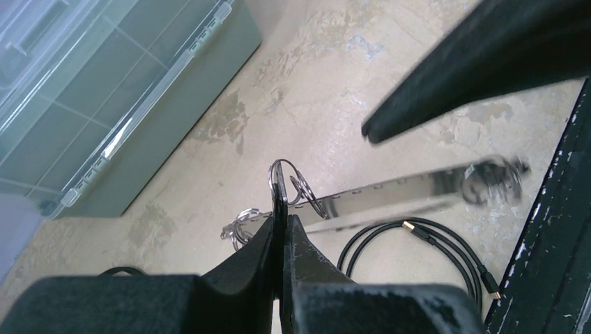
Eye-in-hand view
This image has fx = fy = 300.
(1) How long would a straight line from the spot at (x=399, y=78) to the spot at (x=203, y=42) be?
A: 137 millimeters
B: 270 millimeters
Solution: B
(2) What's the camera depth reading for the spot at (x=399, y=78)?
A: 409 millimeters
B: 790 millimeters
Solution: A
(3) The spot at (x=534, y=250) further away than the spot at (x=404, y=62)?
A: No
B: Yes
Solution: A
